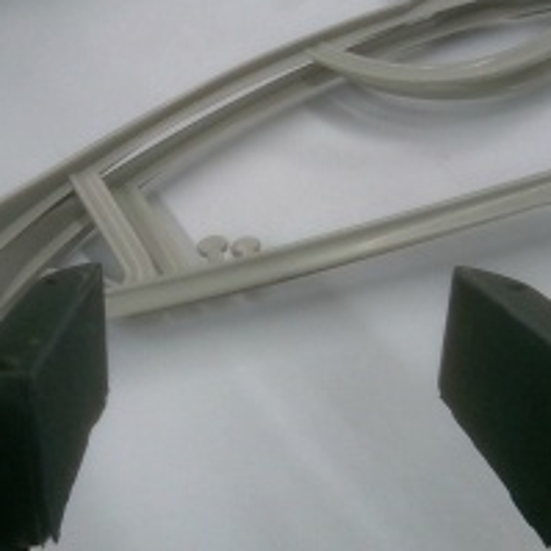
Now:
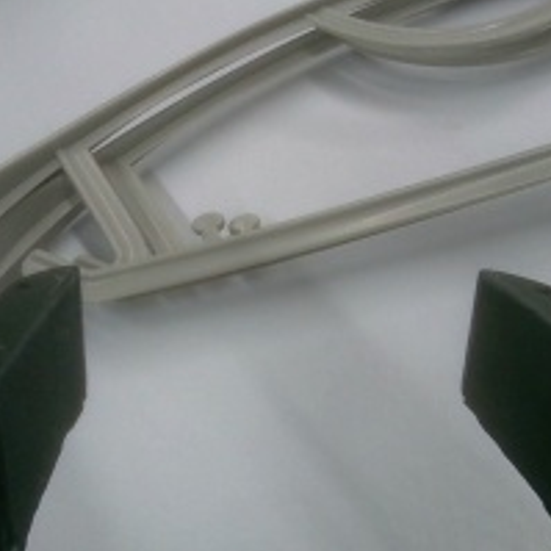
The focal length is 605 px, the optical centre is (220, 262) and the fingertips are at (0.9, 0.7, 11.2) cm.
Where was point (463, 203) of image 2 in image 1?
[453, 228]
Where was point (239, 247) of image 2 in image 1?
[241, 269]
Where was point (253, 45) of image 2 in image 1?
[255, 77]
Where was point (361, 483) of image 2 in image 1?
[356, 488]
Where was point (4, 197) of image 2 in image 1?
[20, 217]
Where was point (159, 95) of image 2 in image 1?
[166, 123]
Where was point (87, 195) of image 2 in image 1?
[97, 216]
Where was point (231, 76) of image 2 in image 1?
[233, 105]
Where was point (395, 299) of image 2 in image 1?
[389, 316]
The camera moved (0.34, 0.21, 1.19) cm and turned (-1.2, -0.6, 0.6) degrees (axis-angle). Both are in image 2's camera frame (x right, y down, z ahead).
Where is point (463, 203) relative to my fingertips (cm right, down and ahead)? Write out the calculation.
Match in image 1: (453, 228)
Lens distortion: small, but the shift is too small to rely on once the turn is undone
Depth by eye ≈ 18.2 cm
Right of the camera = (x - centre x) * depth / focal length = (463 - 220) * 18.2 / 605 = 7.3 cm
Down from the camera = (y - centre y) * depth / focal length = (203 - 262) * 18.2 / 605 = -1.8 cm
From the fingertips = (right, down, depth) - fingertips = (7.3, -1.8, 18.2) - (0.9, 0.7, 11.2) = (6.4, -2.5, 7.0) cm
Is that point where the fingertips would close? no
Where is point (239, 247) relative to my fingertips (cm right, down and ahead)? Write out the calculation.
Match in image 1: (241, 269)
Lens distortion: small
Corrected for the turn = (241, 269) rotated by (1.2, 0.6, -0.6) degrees = (247, 256)
Parallax in y = 256 - 247 = 9 px, too small to triangulate
Depth by eye ≈ 17.9 cm
Right of the camera = (x - centre x) * depth / focal length = (239 - 220) * 17.9 / 605 = 0.6 cm
Down from the camera = (y - centre y) * depth / focal length = (247 - 262) * 17.9 / 605 = -0.4 cm
From the fingertips = (right, down, depth) - fingertips = (0.6, -0.4, 17.9) - (0.9, 0.7, 11.2) = (-0.3, -1.1, 6.7) cm
Is that point where the fingertips would close? no
